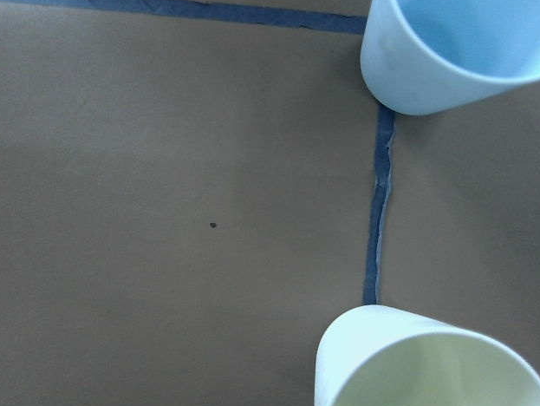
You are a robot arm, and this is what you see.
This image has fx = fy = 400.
* **depth to the spot at pixel [189, 248] (cm):** 20.6
* **the spot at pixel [34, 134] z-depth (cm):** 20.9
* **measured depth of the spot at pixel [332, 145] (cm):** 20.9
* **camera distance the spot at pixel [499, 152] minus the spot at pixel [502, 42] (cm):** 3.0
